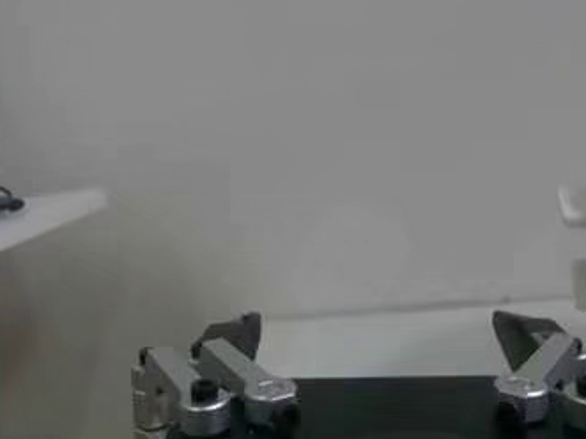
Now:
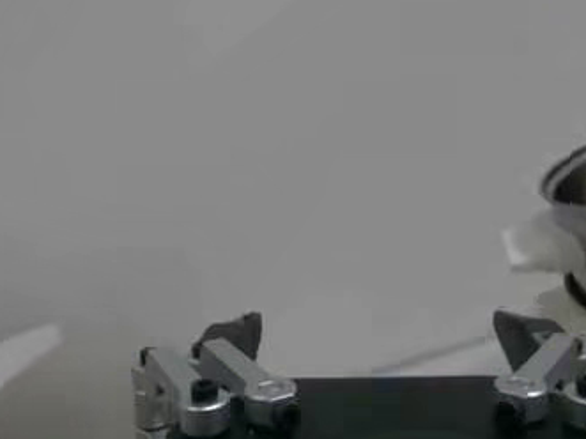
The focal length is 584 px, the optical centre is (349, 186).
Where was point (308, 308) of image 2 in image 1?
[340, 232]
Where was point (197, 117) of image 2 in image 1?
[274, 23]
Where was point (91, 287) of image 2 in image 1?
[140, 165]
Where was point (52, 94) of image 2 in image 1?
out of view
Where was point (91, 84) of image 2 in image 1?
out of view
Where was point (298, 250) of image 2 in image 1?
[343, 174]
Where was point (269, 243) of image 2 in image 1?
[317, 161]
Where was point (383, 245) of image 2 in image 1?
[426, 187]
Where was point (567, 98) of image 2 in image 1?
out of view
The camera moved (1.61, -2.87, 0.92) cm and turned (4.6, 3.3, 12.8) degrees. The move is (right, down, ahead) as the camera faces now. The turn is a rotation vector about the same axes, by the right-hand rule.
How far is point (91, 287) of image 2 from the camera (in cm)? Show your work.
Match in image 1: (140, 165)
Lens distortion: small
With the camera's turn undone = (140, 165) rotated by (-4.6, -3.3, -12.8) degrees = (106, 263)
Shift in y = 263 - 287 = -24 px
Pixels from centre = 263 - 186 = 77 px
Depth = (focal length * move down - pixels from centre * move ahead) / shift = (584 * (-2.87) - 77 * 0.92) / (-24) = (-1676.08 - 70.84) / (-24) = -1746.92 / (-24) = 72.8 cm
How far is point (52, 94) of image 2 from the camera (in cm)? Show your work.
Match in image 1: out of view, so can't triangulate
Depth by eye ≈ 69.6 cm
